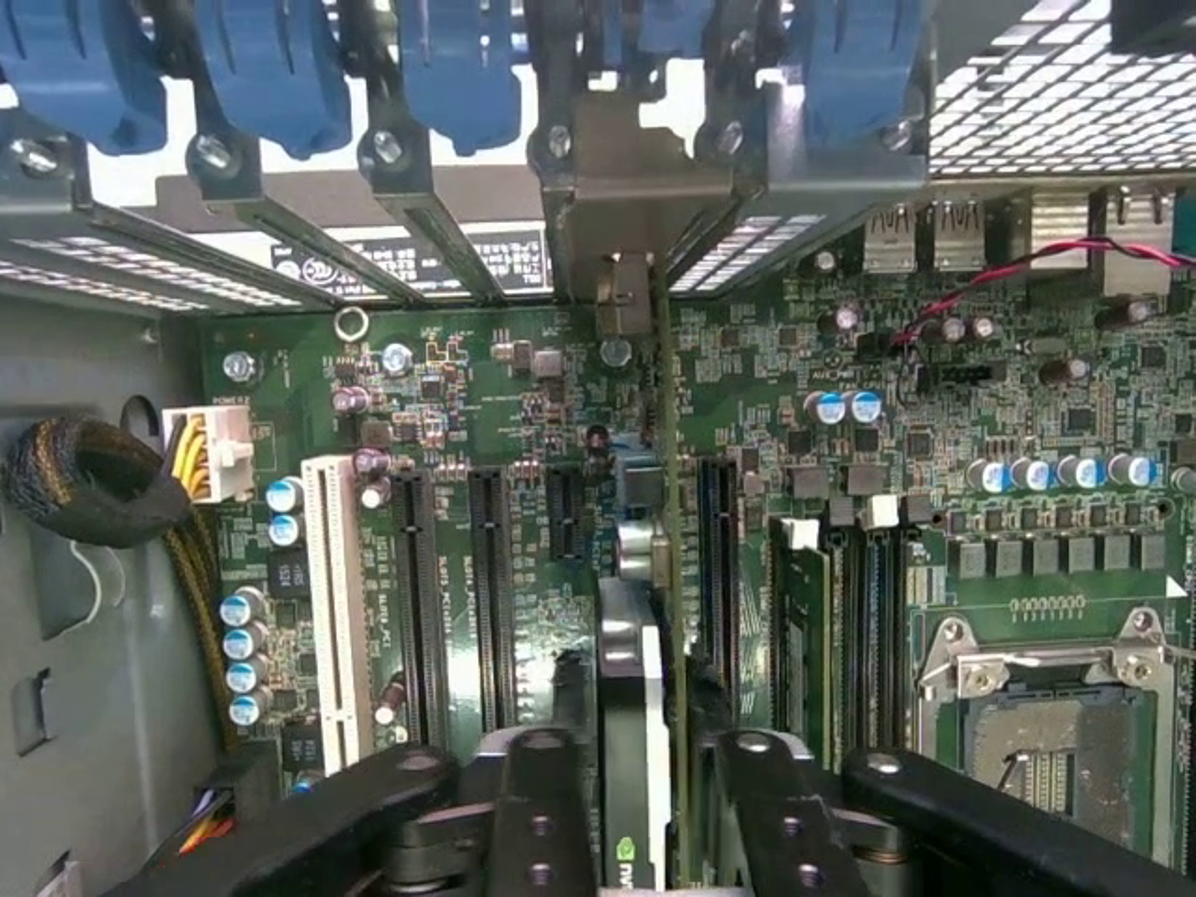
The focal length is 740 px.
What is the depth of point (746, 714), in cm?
20.6
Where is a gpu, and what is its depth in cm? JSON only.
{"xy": [636, 731], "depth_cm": 12.8}
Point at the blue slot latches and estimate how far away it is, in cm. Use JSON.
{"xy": [458, 77], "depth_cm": 7.6}
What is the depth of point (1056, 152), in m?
0.148
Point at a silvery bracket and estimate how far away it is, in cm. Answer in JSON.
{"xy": [621, 208], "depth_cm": 9.4}
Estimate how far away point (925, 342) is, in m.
0.199
